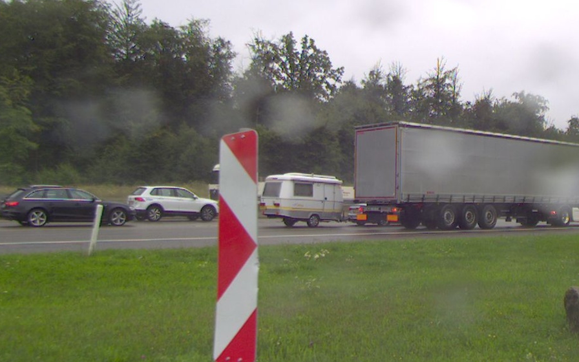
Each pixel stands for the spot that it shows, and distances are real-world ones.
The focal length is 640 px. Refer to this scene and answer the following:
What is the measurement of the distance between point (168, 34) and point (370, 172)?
20.9 meters

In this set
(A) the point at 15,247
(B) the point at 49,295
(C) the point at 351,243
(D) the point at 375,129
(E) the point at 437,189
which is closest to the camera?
(B) the point at 49,295

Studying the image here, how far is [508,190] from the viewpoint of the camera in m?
27.4

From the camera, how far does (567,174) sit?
30.2m

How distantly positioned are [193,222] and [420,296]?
554 cm

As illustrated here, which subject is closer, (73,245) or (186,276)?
(186,276)

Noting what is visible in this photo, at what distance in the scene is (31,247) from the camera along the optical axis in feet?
40.9

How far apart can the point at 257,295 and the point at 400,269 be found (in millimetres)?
3401

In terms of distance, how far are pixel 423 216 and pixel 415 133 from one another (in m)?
3.18

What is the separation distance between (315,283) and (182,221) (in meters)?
6.65

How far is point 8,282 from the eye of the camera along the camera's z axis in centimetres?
1013

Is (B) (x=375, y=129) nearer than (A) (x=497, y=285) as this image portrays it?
No

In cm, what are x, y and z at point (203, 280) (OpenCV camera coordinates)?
(-133, 152, 1043)

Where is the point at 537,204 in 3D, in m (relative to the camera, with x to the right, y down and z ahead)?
(11.89, 1.09, 29.13)

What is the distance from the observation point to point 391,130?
23.3 meters

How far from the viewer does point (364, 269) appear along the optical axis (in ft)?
38.0

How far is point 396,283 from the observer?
29.9 feet

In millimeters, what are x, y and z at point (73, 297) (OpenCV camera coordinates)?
(-2953, 1556, 9373)

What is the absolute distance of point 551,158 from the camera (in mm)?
29201

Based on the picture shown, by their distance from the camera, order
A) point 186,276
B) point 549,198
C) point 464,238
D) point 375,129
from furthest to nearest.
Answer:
1. point 549,198
2. point 375,129
3. point 464,238
4. point 186,276

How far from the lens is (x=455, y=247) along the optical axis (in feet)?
50.4

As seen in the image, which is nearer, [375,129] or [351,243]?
[351,243]

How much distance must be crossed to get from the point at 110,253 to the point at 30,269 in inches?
68.0
